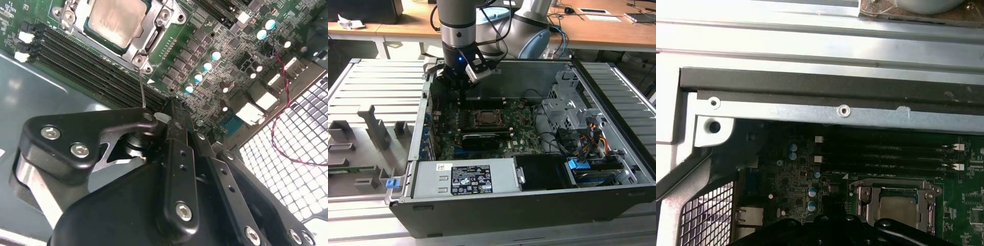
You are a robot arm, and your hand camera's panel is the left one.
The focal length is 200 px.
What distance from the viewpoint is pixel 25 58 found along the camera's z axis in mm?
187

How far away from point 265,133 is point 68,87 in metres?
0.20

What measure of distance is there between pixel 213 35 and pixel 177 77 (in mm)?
51

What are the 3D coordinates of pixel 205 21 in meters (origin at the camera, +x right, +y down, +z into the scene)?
(0.037, -0.088, 0.177)

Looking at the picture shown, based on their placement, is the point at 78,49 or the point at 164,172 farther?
the point at 78,49

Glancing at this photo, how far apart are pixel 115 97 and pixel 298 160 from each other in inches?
6.95

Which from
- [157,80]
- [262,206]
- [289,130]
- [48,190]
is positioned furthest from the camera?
[157,80]

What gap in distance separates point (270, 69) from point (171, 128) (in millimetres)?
141

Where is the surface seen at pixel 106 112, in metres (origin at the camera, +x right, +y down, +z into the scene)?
(-0.026, -0.005, 0.096)

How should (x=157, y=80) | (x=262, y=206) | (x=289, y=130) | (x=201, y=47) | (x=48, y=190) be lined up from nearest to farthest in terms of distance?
(x=48, y=190) < (x=262, y=206) < (x=289, y=130) < (x=201, y=47) < (x=157, y=80)

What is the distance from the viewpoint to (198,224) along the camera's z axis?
6.1 centimetres

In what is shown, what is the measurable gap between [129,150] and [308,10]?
186mm

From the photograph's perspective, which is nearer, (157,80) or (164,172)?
(164,172)

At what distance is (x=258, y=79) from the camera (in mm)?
202

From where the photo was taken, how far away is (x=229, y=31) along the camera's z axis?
179 mm

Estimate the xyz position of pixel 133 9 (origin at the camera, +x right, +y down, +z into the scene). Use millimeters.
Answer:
(-25, -93, 168)

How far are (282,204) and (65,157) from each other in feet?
0.30

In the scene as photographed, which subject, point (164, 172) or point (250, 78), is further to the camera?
point (250, 78)

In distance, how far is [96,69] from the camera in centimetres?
20.5

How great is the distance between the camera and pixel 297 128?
0.16m

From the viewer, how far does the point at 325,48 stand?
0.16 meters

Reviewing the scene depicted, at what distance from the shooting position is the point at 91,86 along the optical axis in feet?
0.70

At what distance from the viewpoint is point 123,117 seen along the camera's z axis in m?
0.10
